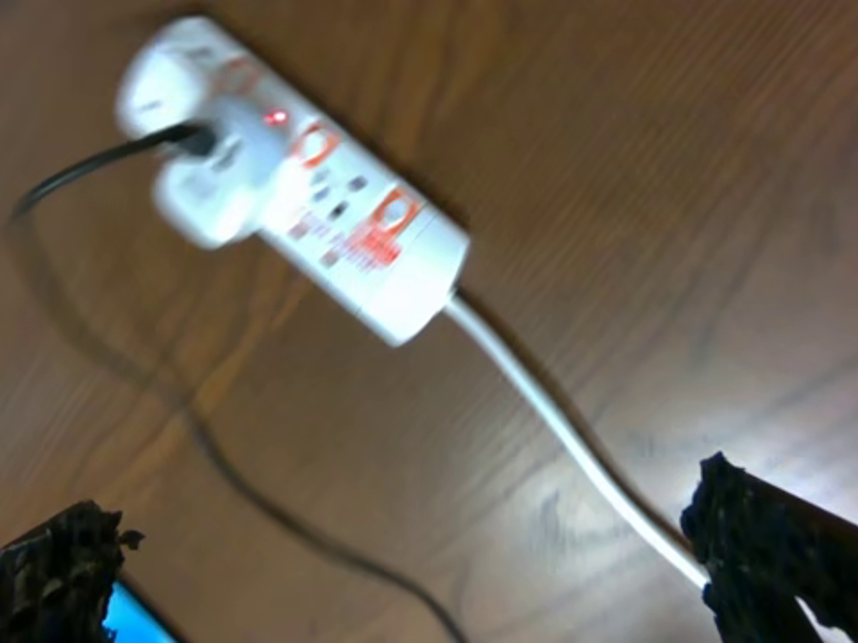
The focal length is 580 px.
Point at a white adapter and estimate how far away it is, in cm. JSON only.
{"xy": [290, 184], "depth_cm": 29.6}
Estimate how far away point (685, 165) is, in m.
0.27
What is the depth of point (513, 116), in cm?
28.4
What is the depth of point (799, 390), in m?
0.28
